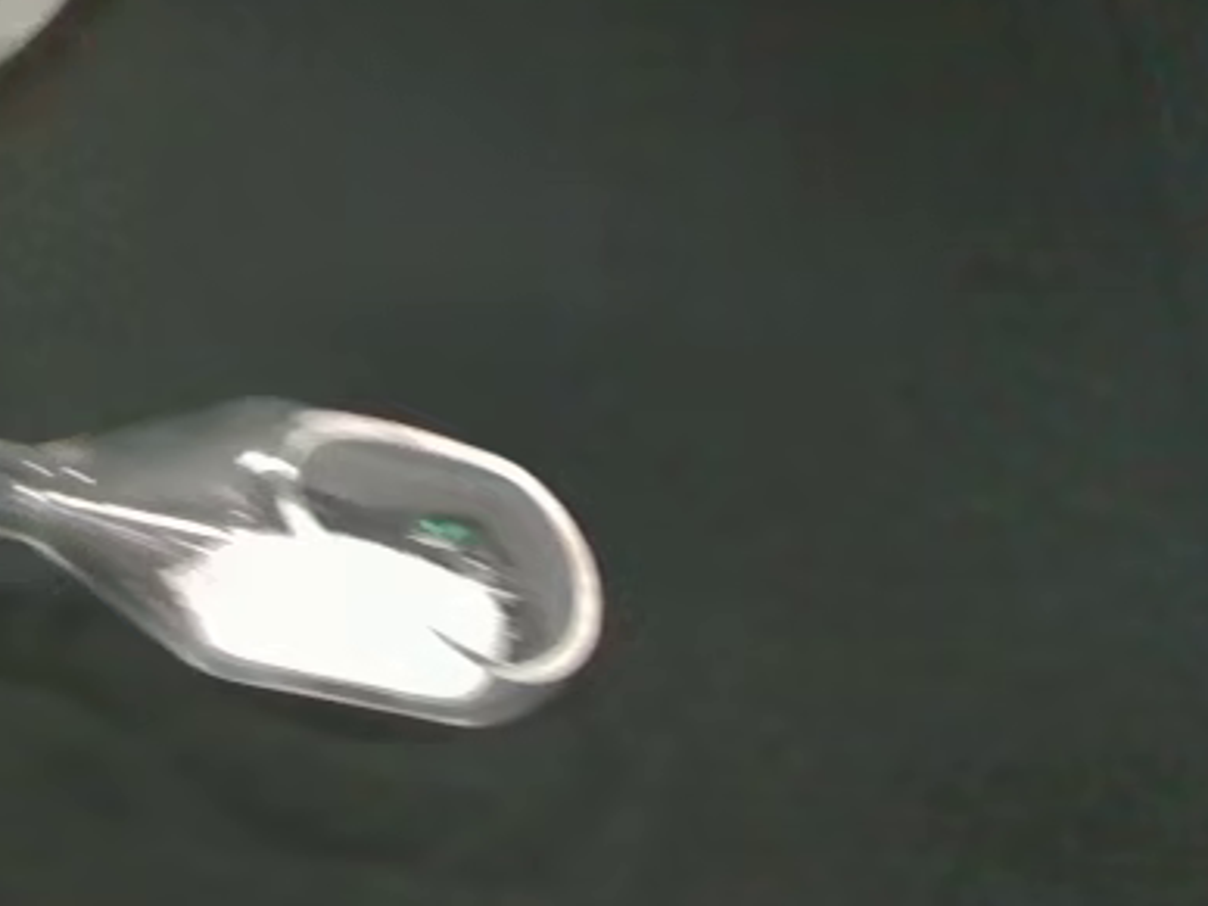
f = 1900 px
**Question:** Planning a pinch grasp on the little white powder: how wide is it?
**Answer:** 1.8 centimetres

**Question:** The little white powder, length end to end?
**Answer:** 4.3 centimetres

